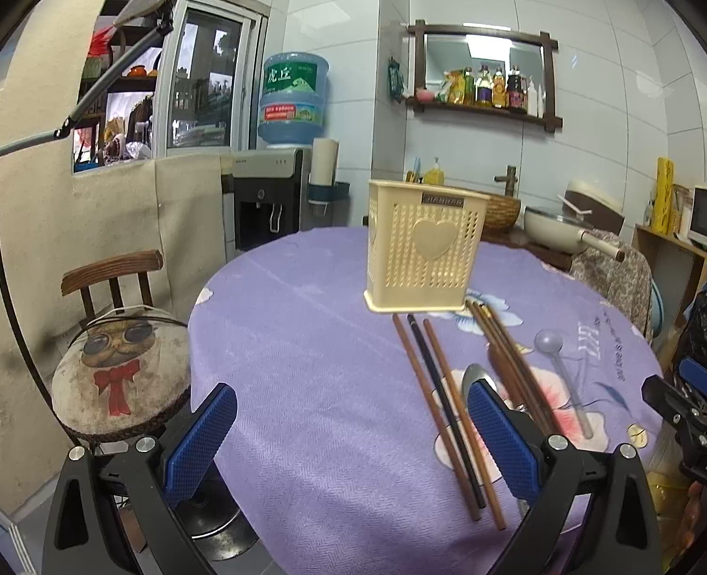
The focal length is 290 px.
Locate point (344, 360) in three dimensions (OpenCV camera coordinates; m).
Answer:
(-0.008, 0.068, 0.263)

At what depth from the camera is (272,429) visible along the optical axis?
0.593ft

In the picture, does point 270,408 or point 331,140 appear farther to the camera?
point 331,140

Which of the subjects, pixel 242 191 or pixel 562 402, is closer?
pixel 562 402

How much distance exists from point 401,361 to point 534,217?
0.884 meters

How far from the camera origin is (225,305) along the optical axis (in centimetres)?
34.8

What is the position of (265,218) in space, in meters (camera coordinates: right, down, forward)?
(-0.337, -0.268, 1.057)

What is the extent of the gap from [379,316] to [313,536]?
258 millimetres

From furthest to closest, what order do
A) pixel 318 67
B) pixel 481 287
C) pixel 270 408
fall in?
pixel 318 67 → pixel 481 287 → pixel 270 408

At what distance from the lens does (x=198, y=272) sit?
3.344ft

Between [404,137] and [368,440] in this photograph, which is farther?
[404,137]

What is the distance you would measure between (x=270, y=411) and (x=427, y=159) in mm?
1423

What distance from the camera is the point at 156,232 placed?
0.811 m

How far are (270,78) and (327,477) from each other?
1.186 m

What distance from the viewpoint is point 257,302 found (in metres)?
0.359

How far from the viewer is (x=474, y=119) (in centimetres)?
114.9

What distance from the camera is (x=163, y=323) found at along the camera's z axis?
47.5 centimetres

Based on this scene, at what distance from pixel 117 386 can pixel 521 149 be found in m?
1.622

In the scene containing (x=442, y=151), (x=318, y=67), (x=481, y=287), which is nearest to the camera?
(x=481, y=287)

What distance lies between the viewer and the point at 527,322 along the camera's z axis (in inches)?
13.49

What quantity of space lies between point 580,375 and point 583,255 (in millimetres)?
803

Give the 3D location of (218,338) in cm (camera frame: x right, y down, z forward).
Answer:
(-14.3, 5.2, 27.8)

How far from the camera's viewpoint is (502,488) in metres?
0.134
